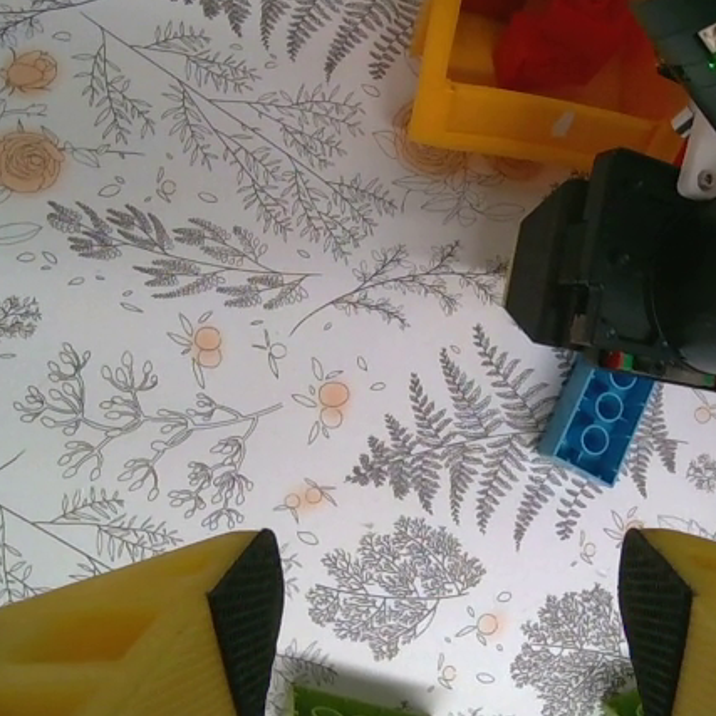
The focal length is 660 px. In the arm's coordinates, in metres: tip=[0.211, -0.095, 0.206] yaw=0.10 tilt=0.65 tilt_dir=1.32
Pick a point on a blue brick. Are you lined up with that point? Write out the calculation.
Blue brick: at (597, 413)
Spot straight below the gripper: (334, 470)
Error right in the picture ≈ 0.112 m
Error up in the picture ≈ 0.023 m
Picture right, in the arm's axes = (cos(yaw), sin(yaw)) = (cos(0.10), sin(0.10)) = (0.995, 0.100)
Picture up, in the arm's axes = (-sin(yaw), cos(yaw)) = (-0.100, 0.995)
Move = error right · picture right + error up · picture up = 0.112 · (0.995, 0.100) + 0.023 · (-0.100, 0.995) = (0.109, 0.034) m
New position = tip + move = (0.211, -0.095) + (0.109, 0.034) = (0.320, -0.061) m
Length of the move = √(0.109² + 0.034²) = 0.114 m
Lined up (within 0.02 m)? 0.114 ≥ 0.02, so no
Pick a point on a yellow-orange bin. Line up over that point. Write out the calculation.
Yellow-orange bin: at (609, 123)
Spot straight below the gripper: (334, 470)
Error right in the picture ≈ 0.113 m
Error up in the picture ≈ 0.146 m
Picture right, in the arm's axes = (cos(yaw), sin(yaw)) = (cos(0.10), sin(0.10)) = (0.995, 0.100)
Picture up, in the arm's axes = (-sin(yaw), cos(yaw)) = (-0.100, 0.995)
Move = error right · picture right + error up · picture up = 0.113 · (0.995, 0.100) + 0.146 · (-0.100, 0.995) = (0.098, 0.157) m
New position = tip + move = (0.211, -0.095) + (0.098, 0.157) = (0.309, 0.062) m
Length of the move = √(0.098² + 0.157²) = 0.185 m
Lined up to begin with (within 0.02 m)? 0.185 ≥ 0.02, so no
